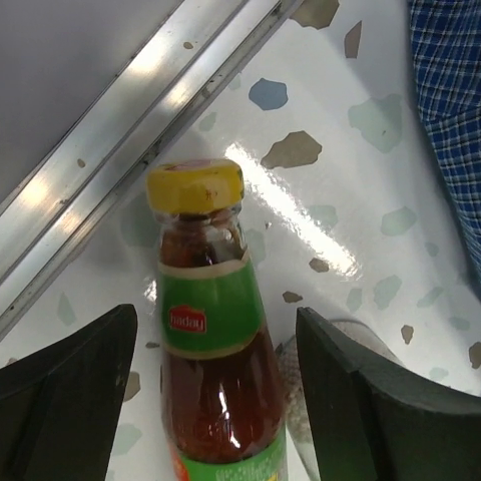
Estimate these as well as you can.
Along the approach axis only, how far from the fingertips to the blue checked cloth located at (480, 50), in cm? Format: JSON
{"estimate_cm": 4.9}
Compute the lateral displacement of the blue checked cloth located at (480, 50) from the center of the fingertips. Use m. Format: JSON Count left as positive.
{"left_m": -0.088}
